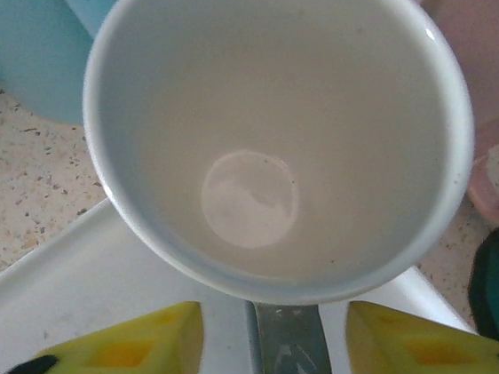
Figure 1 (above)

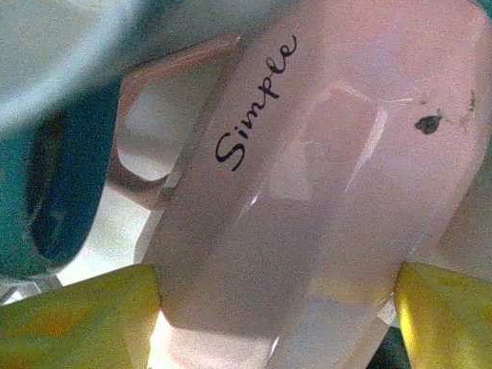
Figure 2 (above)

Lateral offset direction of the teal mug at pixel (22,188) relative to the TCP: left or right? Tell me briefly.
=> left
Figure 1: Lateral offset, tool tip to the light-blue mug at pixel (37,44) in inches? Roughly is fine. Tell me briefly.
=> 3in to the left, approximately.
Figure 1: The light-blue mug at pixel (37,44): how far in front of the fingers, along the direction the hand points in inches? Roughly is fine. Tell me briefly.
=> About 2in.
